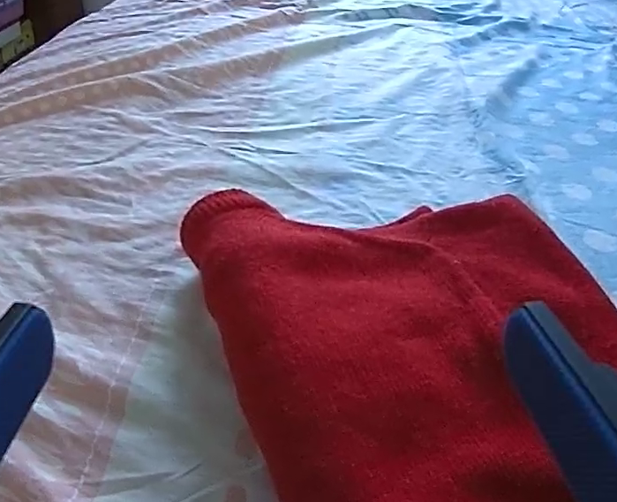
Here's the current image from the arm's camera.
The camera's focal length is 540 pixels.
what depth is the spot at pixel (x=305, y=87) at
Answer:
about 577 millimeters
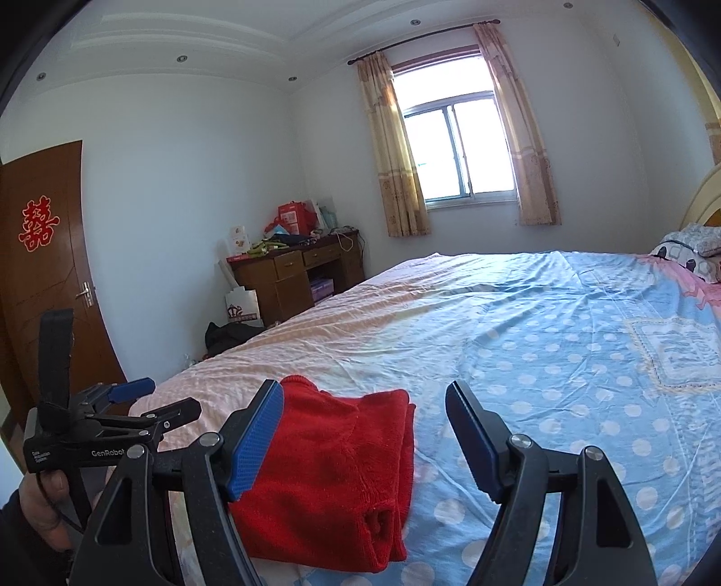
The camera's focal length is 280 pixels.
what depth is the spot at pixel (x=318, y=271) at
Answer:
about 2456 millimeters
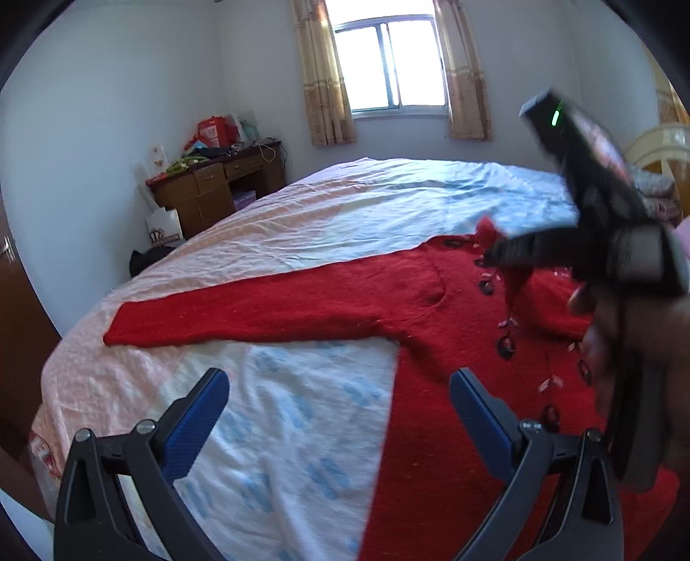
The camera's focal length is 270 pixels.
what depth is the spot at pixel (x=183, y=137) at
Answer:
about 1711 millimeters
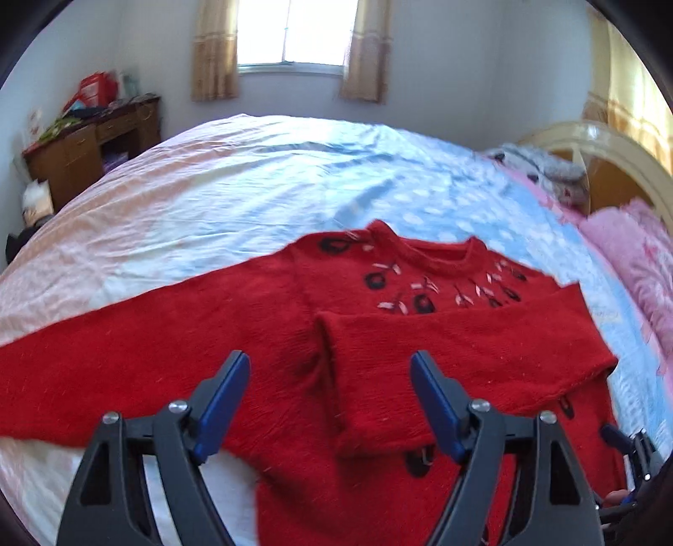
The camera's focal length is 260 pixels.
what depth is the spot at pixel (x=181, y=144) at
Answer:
about 552 millimeters
